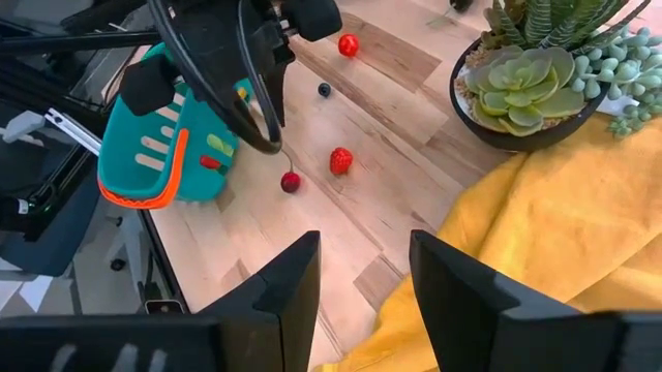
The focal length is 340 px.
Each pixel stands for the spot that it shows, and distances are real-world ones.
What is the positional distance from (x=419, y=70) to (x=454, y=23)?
0.06m

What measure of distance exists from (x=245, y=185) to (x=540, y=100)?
0.33 metres

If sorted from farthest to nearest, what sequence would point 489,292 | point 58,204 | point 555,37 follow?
point 58,204
point 555,37
point 489,292

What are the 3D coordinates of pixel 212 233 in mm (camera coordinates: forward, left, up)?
(425, 159, -59)

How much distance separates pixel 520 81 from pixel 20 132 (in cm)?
180.1

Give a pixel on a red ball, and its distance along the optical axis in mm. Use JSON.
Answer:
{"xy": [349, 44], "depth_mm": 388}

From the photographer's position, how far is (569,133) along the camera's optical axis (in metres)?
0.23

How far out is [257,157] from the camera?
428 millimetres

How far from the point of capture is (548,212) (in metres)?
0.24

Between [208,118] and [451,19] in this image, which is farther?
[208,118]

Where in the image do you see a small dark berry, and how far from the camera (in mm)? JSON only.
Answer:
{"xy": [323, 89], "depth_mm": 402}

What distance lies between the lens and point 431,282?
3.36 inches

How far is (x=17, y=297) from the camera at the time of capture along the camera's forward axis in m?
2.55

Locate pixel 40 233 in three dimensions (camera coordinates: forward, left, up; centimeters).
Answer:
(66.6, 59.8, -9.3)

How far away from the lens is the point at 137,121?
46.5 centimetres

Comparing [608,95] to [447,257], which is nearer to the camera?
[447,257]

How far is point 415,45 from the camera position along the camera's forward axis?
1.194ft

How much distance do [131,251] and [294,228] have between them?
6.221ft

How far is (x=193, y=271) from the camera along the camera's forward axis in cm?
42.0
